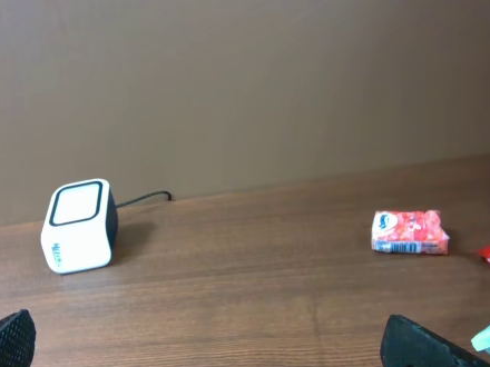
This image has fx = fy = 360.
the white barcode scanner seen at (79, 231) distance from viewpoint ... 47.0 centimeters
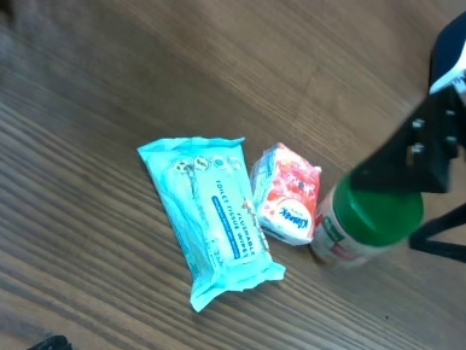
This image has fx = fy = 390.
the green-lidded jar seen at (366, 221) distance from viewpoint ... 28.6 centimeters
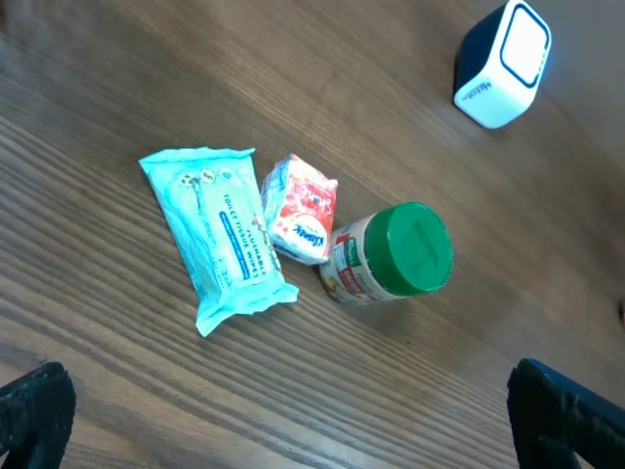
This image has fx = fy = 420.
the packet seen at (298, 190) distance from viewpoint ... 31.8 centimeters
